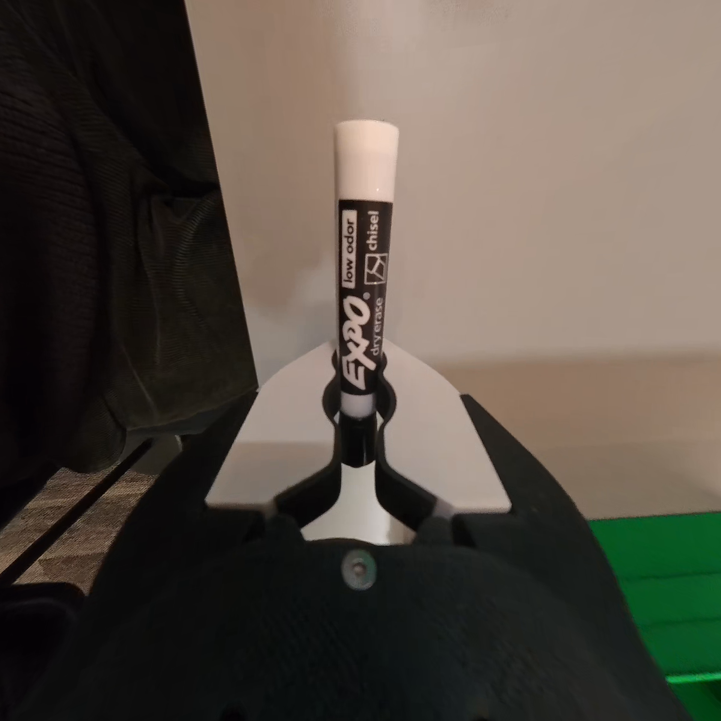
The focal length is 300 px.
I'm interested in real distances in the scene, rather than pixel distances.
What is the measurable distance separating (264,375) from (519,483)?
6.20 inches

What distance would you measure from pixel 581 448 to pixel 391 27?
27.8cm

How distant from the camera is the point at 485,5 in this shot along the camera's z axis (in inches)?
5.54

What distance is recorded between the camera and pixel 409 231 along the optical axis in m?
0.170

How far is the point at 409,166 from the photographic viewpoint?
160 millimetres

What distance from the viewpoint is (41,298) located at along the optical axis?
0.584ft

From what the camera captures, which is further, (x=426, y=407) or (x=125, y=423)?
(x=125, y=423)

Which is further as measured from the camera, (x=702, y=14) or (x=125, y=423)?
(x=125, y=423)

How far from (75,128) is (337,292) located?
8.41 inches

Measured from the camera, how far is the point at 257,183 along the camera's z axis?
0.158 m

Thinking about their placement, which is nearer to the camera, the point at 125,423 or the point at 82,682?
the point at 82,682

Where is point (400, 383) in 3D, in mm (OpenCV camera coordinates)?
(13, 8, 101)

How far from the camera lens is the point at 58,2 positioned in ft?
0.572

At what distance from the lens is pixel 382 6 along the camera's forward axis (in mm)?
139

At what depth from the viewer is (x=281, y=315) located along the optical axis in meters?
0.181

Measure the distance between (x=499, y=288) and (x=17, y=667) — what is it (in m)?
0.369

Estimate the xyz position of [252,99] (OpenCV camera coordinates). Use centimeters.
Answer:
(-5.2, -12.7, 14.7)

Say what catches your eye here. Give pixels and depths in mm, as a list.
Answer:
- black marker [364, 242]: 88 mm
- grey table [546, 195]: 168 mm
- green bin [659, 577]: 195 mm
